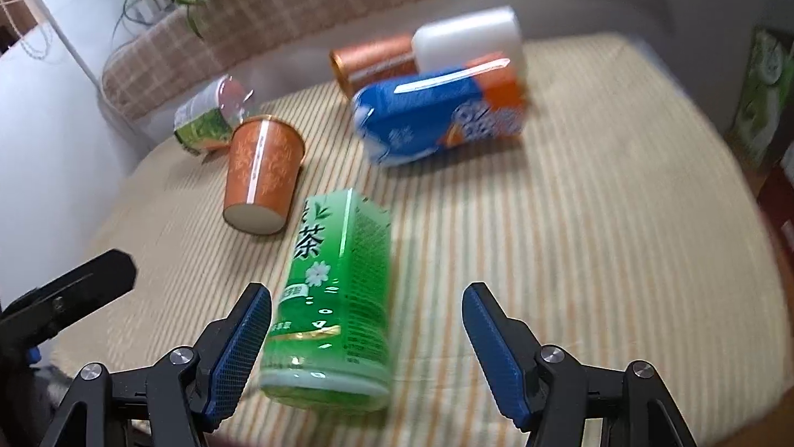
Operator: Would a camera move just long enough to touch the green tea bottle at (326,353) be too short to touch the cup? Format: JSON
Robot: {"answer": "yes"}
Operator: If the image centre were the origin and the x-axis pointed right, would the cup's x value be positive or negative? Format: JSON
Robot: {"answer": "negative"}
Operator: Relative to the green tea bottle at (326,353), does the cup belong to the foreground or the background of the shot? Format: JSON
Robot: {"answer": "the background"}
Operator: Which side, right or left, should the arm veer to deliberately nudge the cup? Format: JSON
Robot: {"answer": "left"}
Operator: If the picture were flipped upside down, would the green tea bottle at (326,353) be below the cup? Format: JSON
Robot: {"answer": "no"}
Operator: If a level laser beam moves upward across the image from its bottom, which of the green tea bottle at (326,353) or the cup does it cross first? Format: JSON
Robot: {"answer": "the green tea bottle"}
